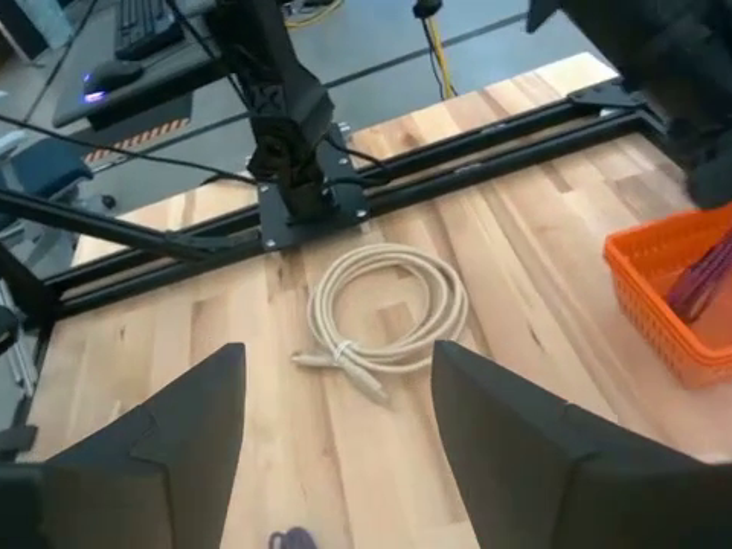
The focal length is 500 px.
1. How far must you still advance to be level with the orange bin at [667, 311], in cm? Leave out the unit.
19.4
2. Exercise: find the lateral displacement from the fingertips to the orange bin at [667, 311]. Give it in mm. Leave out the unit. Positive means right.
+229
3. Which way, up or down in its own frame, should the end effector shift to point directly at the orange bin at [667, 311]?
down
